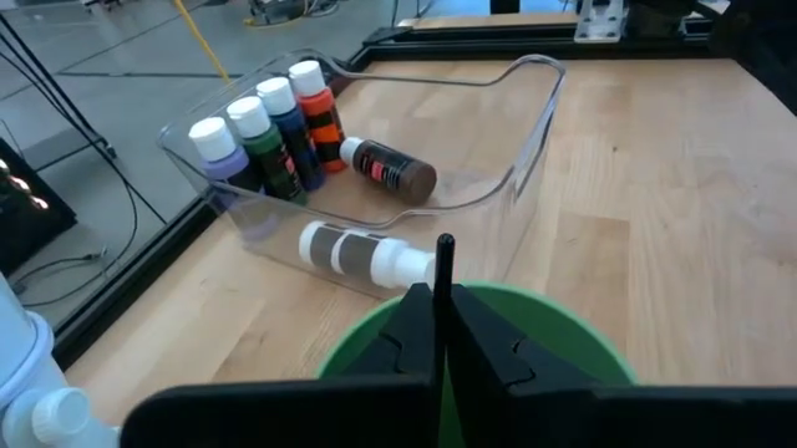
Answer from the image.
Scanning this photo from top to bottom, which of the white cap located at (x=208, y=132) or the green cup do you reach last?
the green cup
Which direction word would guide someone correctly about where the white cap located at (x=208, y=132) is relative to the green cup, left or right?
left
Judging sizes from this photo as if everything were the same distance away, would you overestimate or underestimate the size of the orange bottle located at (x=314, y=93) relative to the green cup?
underestimate
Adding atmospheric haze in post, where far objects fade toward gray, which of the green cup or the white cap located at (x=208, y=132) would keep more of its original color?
the green cup
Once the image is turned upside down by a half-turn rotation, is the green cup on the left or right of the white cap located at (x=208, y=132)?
left
